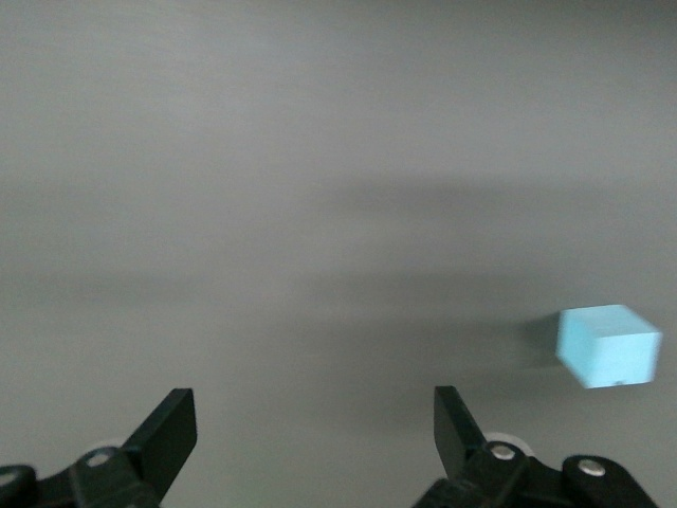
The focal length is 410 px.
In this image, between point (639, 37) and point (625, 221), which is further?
point (625, 221)

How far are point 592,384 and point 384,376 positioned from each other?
0.21 metres

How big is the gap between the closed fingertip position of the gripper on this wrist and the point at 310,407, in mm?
323

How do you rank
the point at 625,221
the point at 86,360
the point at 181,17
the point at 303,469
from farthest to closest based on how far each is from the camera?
the point at 303,469
the point at 86,360
the point at 625,221
the point at 181,17

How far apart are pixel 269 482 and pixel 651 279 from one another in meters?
0.49

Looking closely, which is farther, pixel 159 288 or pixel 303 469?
pixel 303 469

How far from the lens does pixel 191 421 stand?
0.15 meters

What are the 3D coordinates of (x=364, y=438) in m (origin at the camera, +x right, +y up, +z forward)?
(0.027, -0.213, 0.484)

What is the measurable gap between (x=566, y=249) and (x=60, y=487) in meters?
0.44

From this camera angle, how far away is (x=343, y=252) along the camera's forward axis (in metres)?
0.41

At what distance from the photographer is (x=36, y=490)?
9.9 centimetres

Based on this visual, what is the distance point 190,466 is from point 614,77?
606 millimetres

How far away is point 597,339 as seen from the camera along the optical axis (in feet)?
1.26

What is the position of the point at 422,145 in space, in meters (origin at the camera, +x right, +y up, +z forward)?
(0.074, 0.104, 0.377)

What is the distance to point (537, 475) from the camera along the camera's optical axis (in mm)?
102

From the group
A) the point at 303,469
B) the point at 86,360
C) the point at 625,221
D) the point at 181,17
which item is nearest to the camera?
the point at 181,17

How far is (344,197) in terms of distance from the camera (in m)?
0.39

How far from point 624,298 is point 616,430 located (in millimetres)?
176

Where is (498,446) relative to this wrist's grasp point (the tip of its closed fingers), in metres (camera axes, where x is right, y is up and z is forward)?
(0.052, 0.013, -0.056)

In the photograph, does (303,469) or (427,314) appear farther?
(303,469)

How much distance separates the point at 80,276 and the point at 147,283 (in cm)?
6.6

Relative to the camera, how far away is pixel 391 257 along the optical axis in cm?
41.2

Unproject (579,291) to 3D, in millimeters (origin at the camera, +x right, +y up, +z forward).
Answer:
(251, -35, 430)

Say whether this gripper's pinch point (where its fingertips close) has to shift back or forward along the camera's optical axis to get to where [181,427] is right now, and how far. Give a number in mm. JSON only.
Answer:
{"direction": "back", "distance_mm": 26}

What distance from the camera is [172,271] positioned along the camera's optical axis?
409 mm

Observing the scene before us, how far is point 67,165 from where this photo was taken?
1.225 feet

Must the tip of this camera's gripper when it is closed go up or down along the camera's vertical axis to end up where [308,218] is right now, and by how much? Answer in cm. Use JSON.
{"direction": "up", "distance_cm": 10.1}
